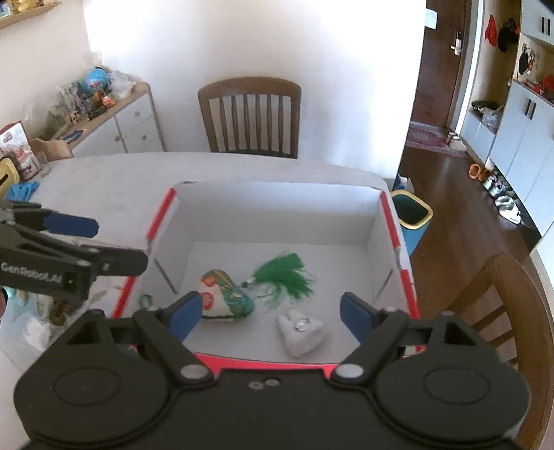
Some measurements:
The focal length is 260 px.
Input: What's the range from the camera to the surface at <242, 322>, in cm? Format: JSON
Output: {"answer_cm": 31.0}
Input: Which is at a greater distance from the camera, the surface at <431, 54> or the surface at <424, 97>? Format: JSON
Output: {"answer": "surface at <424, 97>"}
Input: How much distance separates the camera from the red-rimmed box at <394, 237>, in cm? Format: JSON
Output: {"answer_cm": 26.4}
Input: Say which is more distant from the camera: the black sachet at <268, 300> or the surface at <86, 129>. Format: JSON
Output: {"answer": null}
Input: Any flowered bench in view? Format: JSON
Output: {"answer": false}
